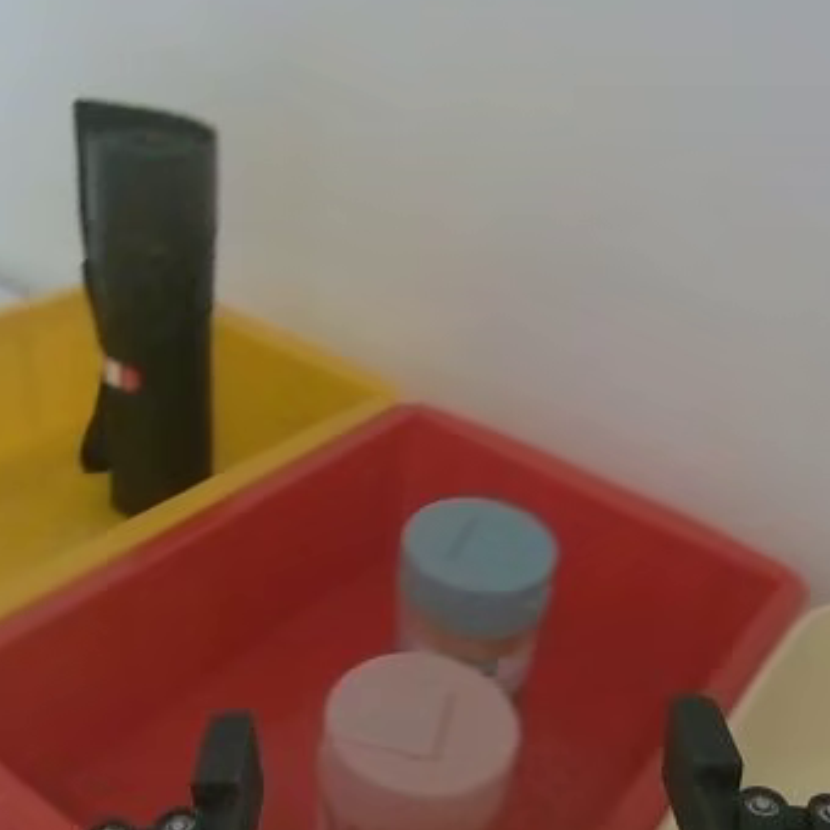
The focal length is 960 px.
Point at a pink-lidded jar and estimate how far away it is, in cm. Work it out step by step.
Position in the image: (416, 757)
Endpoints: (321, 798), (504, 798)
Apparent span = 504 - 321 = 183 px
Real span ≈ 4.6 cm
Depth = focal length × real span / apparent span = 960 × 4.6 / 183 = 24.1 cm
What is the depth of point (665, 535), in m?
0.347
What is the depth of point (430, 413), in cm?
39.6
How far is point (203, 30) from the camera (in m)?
0.438
